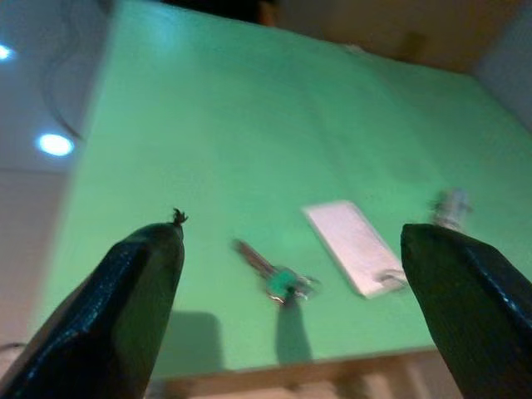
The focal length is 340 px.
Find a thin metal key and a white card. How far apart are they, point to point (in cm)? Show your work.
Thin metal key: at (285, 284), depth ≈ 21.0 cm
White card: at (362, 253), depth ≈ 24.8 cm
Difference across the image ≈ 6.0 cm
Depth difference = 24.8 - 21.0 = 3.8 cm
Total distance = sqrt(difference across the image^2 + depth difference^2) = sqrt(6.0^2 + 3.8^2) = 7.1 cm
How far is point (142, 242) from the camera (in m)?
0.08
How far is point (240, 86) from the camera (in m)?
0.36
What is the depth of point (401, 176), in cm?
33.9
